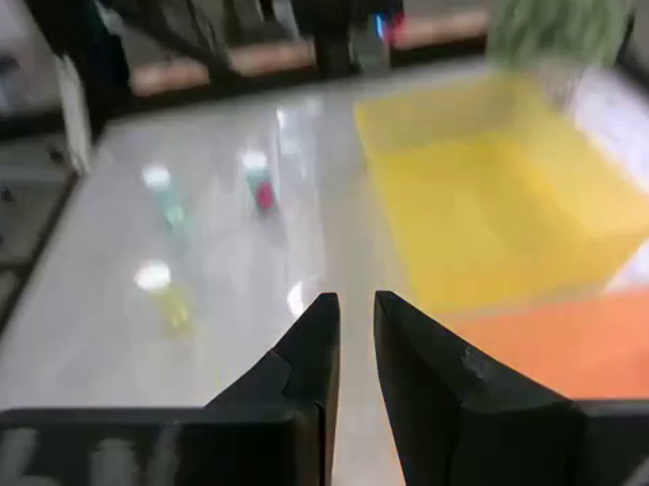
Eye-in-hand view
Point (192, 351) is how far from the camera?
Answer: Roughly 0.393 m
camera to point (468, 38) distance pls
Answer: Roughly 0.685 m
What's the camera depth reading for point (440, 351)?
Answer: Roughly 0.075 m
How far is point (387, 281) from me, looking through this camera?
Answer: Roughly 0.410 m
